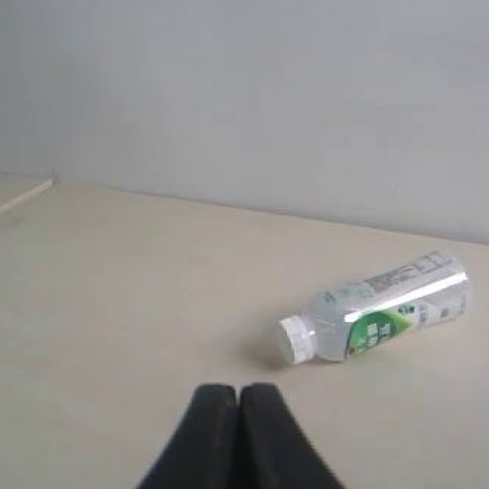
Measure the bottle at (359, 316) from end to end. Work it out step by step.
True size: about 17.8 cm
Edges: (279, 346), (466, 276)
Size in the image = sqrt((466 - 279)^2 + (346 - 276)^2) = 200 px
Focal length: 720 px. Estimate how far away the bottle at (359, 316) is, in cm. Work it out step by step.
Depth = focal length * true size / size in the image = 720 * 17.8 / 200 = 64.1 cm
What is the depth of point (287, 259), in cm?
82.7
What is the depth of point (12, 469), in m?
0.592
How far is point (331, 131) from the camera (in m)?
0.836
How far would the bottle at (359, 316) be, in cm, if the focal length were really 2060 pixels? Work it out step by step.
Depth = focal length * true size / size in the image = 2060 * 17.8 / 200 = 183.3 cm
